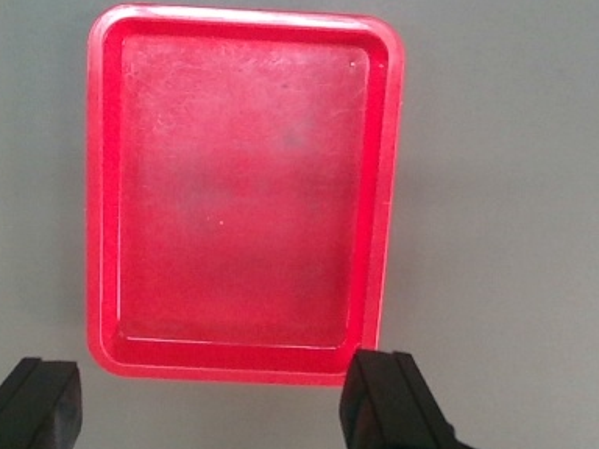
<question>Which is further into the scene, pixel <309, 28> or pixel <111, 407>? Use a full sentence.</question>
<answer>Looking at pixel <309, 28> and pixel <111, 407>, the one further back is pixel <111, 407>.</answer>
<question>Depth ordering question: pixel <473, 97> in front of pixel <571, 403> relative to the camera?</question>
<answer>Yes.</answer>
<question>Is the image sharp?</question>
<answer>No, it looks a little soft and grainy.</answer>
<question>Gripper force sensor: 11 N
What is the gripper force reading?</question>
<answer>11 N</answer>
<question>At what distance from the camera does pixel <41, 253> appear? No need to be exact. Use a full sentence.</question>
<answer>The distance from the camera to pixel <41, 253> comes out to 55 cm.</answer>
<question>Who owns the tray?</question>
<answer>I can't tell who owns it from the photo.</answer>
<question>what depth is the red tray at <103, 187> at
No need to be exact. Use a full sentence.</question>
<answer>The range from the camera to the red tray at <103, 187> is 52 cm.</answer>
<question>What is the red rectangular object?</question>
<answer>A shallow tray</answer>
